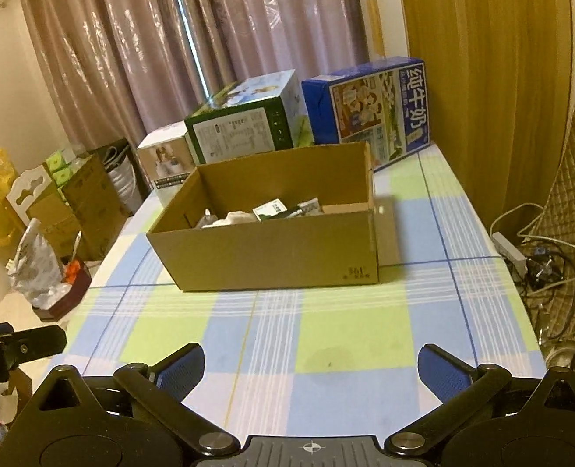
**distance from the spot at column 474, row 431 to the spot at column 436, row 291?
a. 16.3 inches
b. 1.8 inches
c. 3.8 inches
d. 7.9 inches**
a. 16.3 inches

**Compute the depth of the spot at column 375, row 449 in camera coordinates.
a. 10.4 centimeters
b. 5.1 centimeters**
b. 5.1 centimeters

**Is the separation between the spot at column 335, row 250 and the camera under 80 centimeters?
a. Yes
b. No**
a. Yes

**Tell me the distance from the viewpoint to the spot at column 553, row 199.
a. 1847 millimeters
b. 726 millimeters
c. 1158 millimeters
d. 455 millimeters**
b. 726 millimeters

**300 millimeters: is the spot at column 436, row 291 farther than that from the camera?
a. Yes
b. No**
a. Yes

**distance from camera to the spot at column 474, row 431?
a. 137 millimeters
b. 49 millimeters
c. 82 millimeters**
b. 49 millimeters

